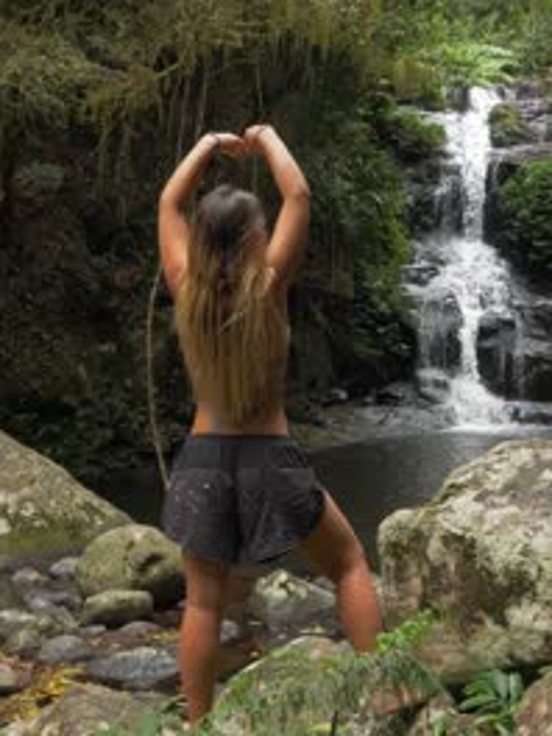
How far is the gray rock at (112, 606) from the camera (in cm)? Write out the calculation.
Edges: (80, 611), (153, 605)
True span ≈ 38.5 cm
Span in the image = √((153 - 80)² + (611 - 605)²) = 73 px
Focal length ≈ 1210 px
Depth = focal length · true span / span in the image = 1210 · 38.5 / 73 = 638.2 cm
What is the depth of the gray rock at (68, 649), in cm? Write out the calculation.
Edges: (36, 653), (93, 648)
True span ≈ 27.5 cm
Span in the image = √((93 - 36)² + (653 - 648)²) = 57 px
Depth = focal length · true span / span in the image = 1210 · 27.5 / 57 = 583.8 cm
